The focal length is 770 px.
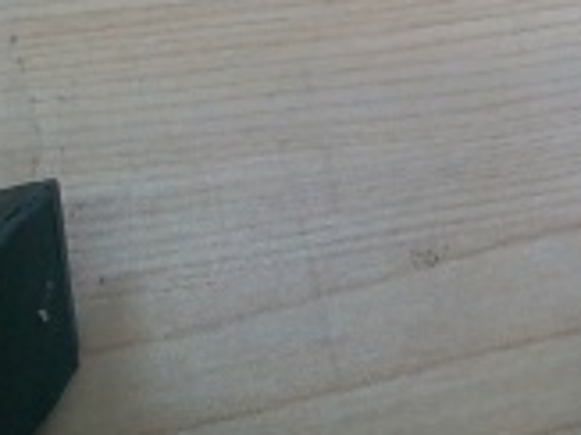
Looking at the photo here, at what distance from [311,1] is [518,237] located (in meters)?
0.05

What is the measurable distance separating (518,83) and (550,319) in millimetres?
35

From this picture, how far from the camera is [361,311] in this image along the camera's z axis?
0.325 feet

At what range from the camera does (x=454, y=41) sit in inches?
4.49

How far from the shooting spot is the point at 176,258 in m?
0.10

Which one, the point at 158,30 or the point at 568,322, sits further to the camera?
the point at 158,30

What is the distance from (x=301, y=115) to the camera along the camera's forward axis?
0.11 metres

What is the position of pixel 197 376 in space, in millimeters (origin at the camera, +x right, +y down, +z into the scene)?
(-11, 20, 98)

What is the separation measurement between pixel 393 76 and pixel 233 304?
1.60 inches

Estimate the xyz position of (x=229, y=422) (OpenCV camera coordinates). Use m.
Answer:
(-0.007, 0.025, 0.095)

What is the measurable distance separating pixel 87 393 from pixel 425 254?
4.6 cm

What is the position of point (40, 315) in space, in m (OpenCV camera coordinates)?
(-0.026, 0.010, 0.083)

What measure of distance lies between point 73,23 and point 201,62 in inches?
0.85

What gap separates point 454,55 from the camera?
0.11 metres

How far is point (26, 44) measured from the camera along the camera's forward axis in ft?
0.39

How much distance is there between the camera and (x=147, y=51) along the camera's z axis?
117 mm

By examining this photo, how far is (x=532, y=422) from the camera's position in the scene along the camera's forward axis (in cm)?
9.2

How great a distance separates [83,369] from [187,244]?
2.0 cm

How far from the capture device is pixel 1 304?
0.08m
